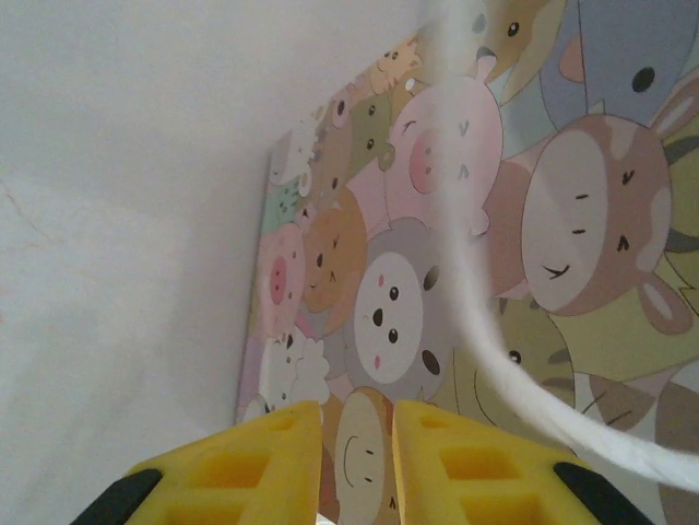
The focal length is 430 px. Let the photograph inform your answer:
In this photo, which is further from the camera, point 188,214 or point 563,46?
point 188,214

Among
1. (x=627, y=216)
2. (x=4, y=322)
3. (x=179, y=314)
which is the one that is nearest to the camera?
(x=627, y=216)

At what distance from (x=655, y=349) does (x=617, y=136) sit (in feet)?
0.16

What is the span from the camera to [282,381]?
0.21 metres

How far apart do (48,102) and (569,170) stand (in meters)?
0.26

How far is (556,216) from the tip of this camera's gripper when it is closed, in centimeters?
6.7

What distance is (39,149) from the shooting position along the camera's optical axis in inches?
9.06

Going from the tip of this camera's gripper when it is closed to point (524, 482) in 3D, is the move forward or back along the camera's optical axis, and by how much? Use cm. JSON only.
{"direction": "back", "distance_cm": 3.4}

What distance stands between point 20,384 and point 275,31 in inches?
11.10

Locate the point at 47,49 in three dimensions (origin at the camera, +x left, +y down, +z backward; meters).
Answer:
(0.169, -0.119, -0.238)

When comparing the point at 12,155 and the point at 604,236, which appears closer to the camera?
the point at 604,236

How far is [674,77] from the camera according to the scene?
0.09 metres

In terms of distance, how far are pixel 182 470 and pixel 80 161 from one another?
0.23m

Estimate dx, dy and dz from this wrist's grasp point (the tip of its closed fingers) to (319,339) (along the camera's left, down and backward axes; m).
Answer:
(0.014, -0.002, -0.088)

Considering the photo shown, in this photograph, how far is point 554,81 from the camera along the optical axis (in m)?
0.12

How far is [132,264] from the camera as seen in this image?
24.9 centimetres

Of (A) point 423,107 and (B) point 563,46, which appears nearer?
(B) point 563,46

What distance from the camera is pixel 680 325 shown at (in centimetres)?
8.5

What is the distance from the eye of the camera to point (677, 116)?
0.09 m

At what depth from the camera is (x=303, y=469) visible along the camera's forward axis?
6.7cm

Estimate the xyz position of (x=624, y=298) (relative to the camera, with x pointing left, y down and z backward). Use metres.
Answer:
(-0.057, 0.008, -0.089)

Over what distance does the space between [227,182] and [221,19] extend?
0.387 ft

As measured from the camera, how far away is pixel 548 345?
10.0 cm

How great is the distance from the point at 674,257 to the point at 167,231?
25.0 centimetres

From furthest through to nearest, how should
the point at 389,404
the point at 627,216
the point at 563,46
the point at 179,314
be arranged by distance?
the point at 179,314
the point at 389,404
the point at 563,46
the point at 627,216

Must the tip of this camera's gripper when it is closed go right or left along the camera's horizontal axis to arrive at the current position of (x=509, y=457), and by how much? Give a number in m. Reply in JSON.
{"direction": "right", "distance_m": 0.023}

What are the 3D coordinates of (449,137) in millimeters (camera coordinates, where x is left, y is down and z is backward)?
(-31, -39, -135)
